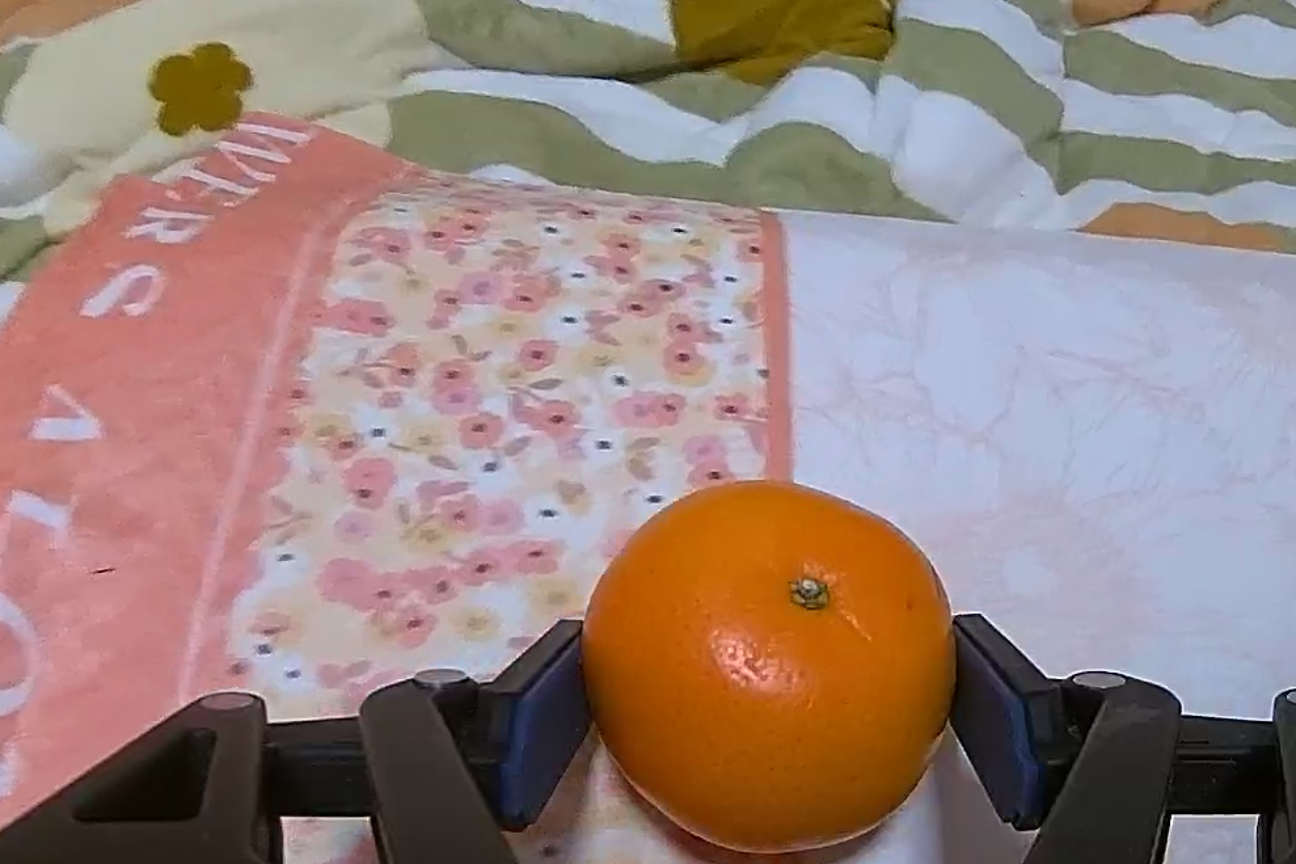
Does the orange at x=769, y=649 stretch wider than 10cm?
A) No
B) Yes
A
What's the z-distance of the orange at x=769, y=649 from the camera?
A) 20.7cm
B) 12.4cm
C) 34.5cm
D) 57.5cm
B
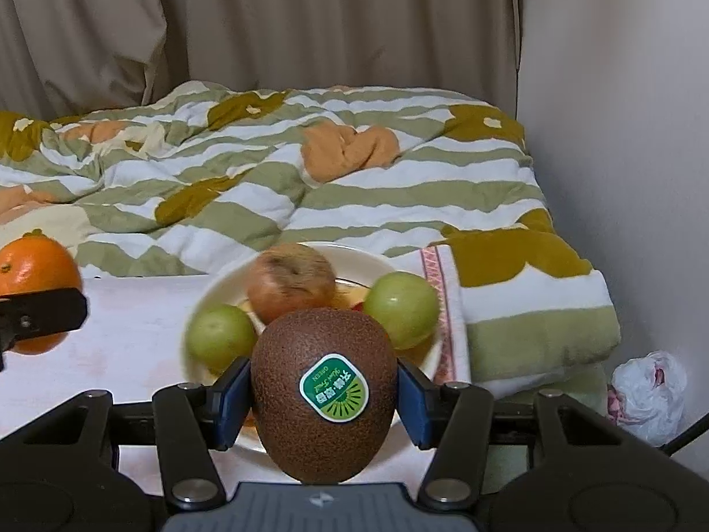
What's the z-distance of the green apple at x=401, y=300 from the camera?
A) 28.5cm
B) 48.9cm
A
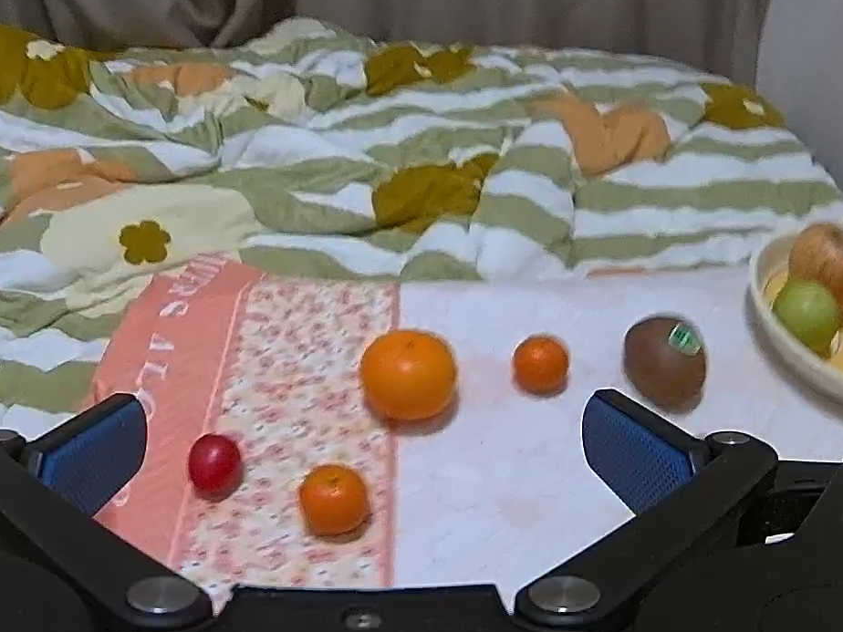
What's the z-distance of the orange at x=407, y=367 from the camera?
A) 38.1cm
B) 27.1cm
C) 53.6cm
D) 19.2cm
A
